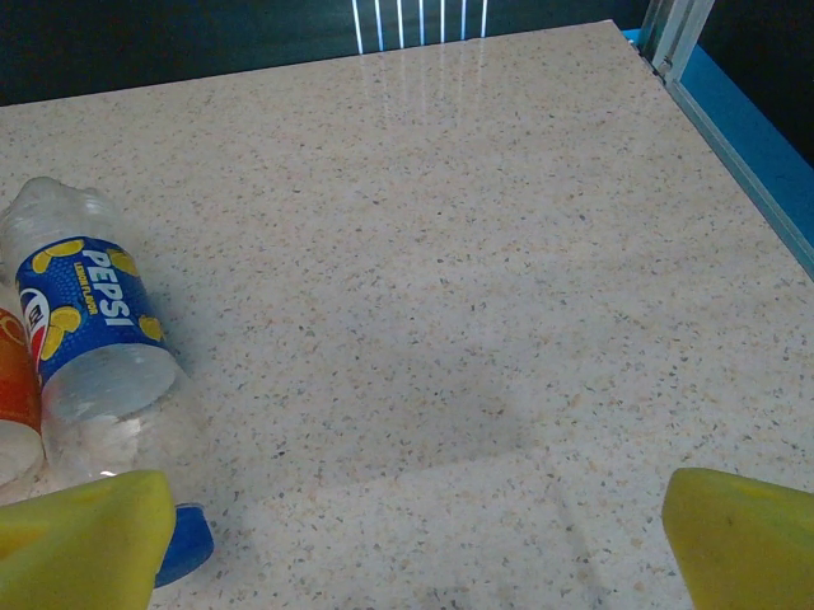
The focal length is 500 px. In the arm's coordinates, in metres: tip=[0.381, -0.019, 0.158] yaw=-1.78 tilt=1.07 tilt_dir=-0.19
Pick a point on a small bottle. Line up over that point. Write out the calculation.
Small bottle: at (120, 400)
Spot straight below the gripper: (428, 585)
Error right in the image ≈ -0.125 m
Error up in the image ≈ 0.061 m
Image right, in the arm's axes = (cos(yaw), sin(yaw)) = (cos(-1.78), sin(-1.78)) = (-0.208, -0.978)
Image up, in the arm's axes = (-sin(yaw), cos(yaw)) = (0.978, -0.208)
Move = error right × image right + error up × image up = -0.125 × (-0.208, -0.978) + 0.061 × (0.978, -0.208) = (0.086, 0.110) m
Goal = tip + move = (0.381, -0.019) + (0.086, 0.110) = (0.467, 0.091) m
Length of the move = √(0.086² + 0.110²) = 0.140 m
Lined up to begin with (within 0.02 m)? 0.140 ≥ 0.02, so no
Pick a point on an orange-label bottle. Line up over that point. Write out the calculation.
Orange-label bottle: at (18, 381)
Spot straight below the gripper: (428, 585)
Error right in the image ≈ -0.196 m
Error up in the image ≈ 0.083 m
Image right, in the arm's axes = (cos(yaw), sin(yaw)) = (cos(-1.78), sin(-1.78)) = (-0.208, -0.978)
Image up, in the arm's axes = (-sin(yaw), cos(yaw)) = (0.978, -0.208)
Move = error right × image right + error up × image up = -0.196 × (-0.208, -0.978) + 0.083 × (0.978, -0.208) = (0.122, 0.174) m
Goal = tip + move = (0.381, -0.019) + (0.122, 0.174) = (0.503, 0.155) m
Length of the move = √(0.122² + 0.174²) = 0.213 m
Lined up to begin with (within 0.02 m)? 0.213 ≥ 0.02, so no
